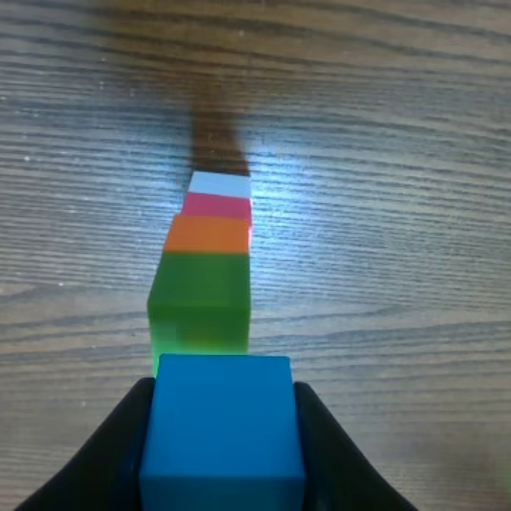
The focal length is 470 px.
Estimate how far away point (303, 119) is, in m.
0.19
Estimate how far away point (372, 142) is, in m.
0.20
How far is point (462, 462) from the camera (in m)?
0.29
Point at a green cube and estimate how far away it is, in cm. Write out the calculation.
Location: (200, 286)
Edge pixels: (148, 311), (249, 311)
Span in pixels = 249 − 148 = 101 px
Physical span ≈ 2.6 cm
Distance from the camera = focal length × physical span ÷ span in pixels = 470 × 2.6 ÷ 101 = 12.1 cm
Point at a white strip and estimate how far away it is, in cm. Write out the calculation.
Location: (213, 183)
Edge pixels: (191, 181), (250, 187)
Span in pixels = √((250 − 191)² + (187 − 181)²) = 59 px
Physical span ≈ 2.5 cm
Distance from the camera = focal length × physical span ÷ span in pixels = 470 × 2.5 ÷ 59 = 19.9 cm
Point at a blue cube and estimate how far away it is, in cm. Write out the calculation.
Location: (223, 460)
Edge pixels: (148, 432), (297, 432)
Span in pixels = 297 − 148 = 149 px
Physical span ≈ 2.4 cm
Distance from the camera = focal length × physical span ÷ span in pixels = 470 × 2.4 ÷ 149 = 7.6 cm
